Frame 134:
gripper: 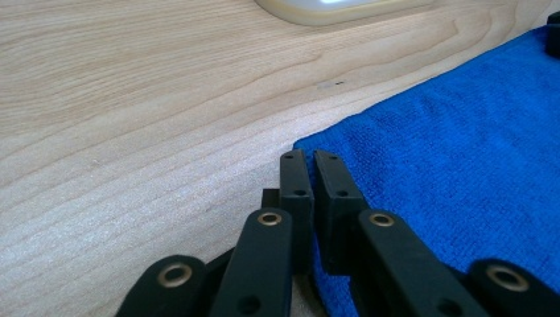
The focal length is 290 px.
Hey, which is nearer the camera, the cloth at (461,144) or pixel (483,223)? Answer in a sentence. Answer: Between the cloth at (461,144) and pixel (483,223), the one more in the foreground is pixel (483,223).
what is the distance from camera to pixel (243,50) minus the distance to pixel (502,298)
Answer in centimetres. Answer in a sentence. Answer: Pixel (243,50) sits deeper in the scene than pixel (502,298), by 9.7 cm.
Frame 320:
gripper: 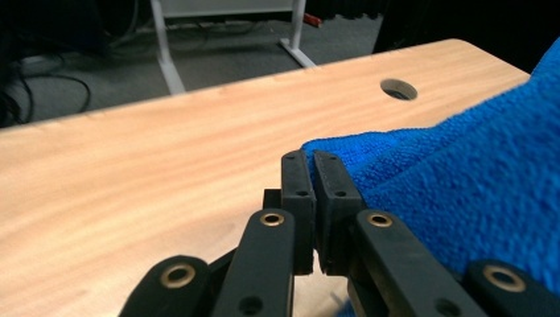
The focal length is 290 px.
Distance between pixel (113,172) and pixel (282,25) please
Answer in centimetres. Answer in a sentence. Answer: The vector from pixel (113,172) to pixel (282,25) has a length of 202.6 cm.
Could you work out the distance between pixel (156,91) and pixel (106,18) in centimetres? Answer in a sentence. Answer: The actual distance between pixel (156,91) and pixel (106,18) is close to 60.8 cm.
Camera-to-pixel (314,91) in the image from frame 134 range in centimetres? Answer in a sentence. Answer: The depth at pixel (314,91) in the image from frame 134 is 14.6 cm.
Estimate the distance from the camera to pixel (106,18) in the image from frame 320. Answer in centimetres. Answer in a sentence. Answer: Pixel (106,18) in the image from frame 320 has a depth from the camera of 154.5 cm.
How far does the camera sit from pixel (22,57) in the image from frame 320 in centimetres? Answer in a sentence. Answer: The camera sees pixel (22,57) in the image from frame 320 at a depth of 140.0 cm.
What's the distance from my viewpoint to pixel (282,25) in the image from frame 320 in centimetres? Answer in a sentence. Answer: The depth at pixel (282,25) in the image from frame 320 is 202.0 cm.
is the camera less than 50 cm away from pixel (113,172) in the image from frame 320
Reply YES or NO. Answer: YES
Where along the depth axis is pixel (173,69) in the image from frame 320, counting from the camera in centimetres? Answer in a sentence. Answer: The depth of pixel (173,69) in the image from frame 320 is 143.0 cm.
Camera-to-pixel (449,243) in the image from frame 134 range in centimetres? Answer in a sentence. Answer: The depth of pixel (449,243) in the image from frame 134 is 10.1 cm.
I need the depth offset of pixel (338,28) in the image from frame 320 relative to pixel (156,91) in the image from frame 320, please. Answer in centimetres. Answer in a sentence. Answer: The difference in camera distance, pixel (338,28) in the image from frame 320 minus pixel (156,91) in the image from frame 320, is 85.0 cm.
